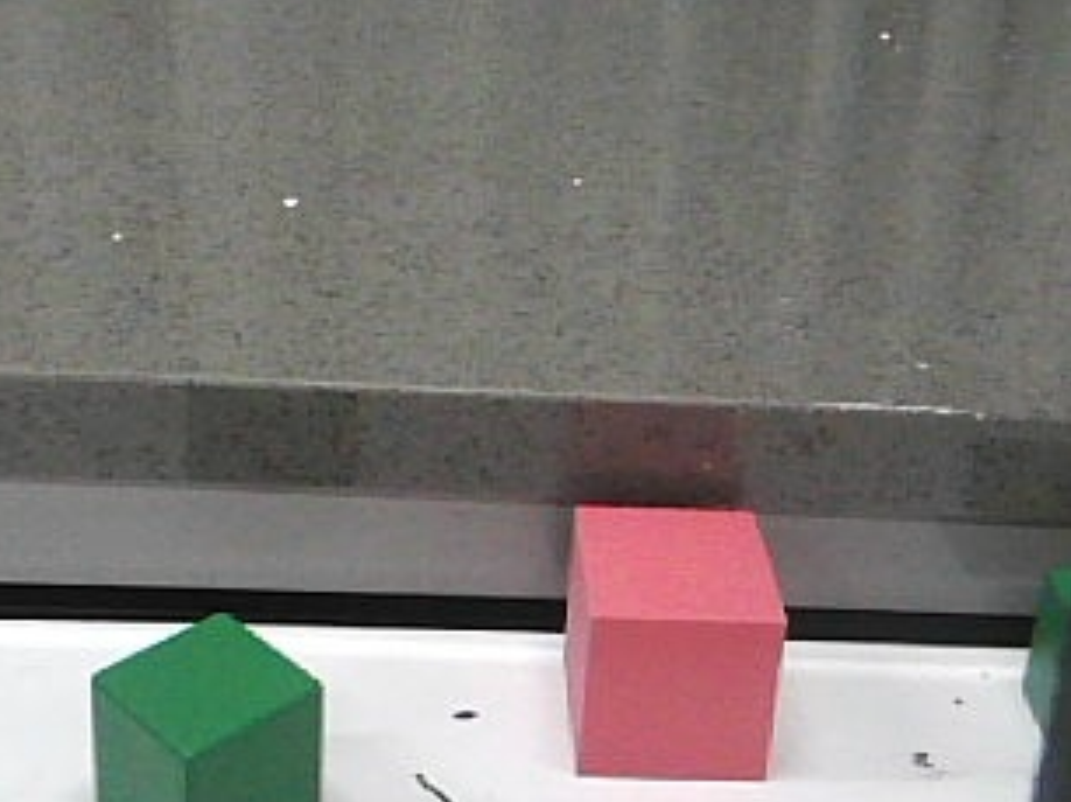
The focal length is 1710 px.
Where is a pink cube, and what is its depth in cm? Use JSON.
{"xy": [670, 593], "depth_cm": 51.9}
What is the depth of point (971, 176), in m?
0.757
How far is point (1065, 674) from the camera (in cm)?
9.8
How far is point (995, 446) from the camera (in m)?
0.568
